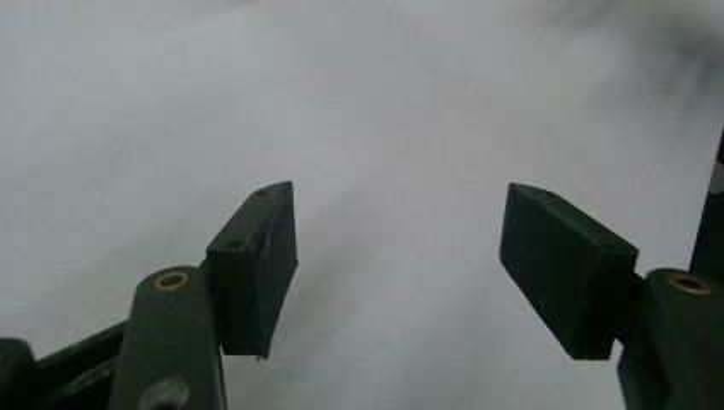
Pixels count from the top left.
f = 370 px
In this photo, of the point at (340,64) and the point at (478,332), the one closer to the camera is the point at (478,332).
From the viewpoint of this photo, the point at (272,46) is 19cm away.
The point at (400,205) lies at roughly 17cm from the camera.
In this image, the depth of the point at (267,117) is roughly 17cm.
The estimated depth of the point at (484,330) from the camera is 16cm.
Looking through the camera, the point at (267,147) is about 17cm away.
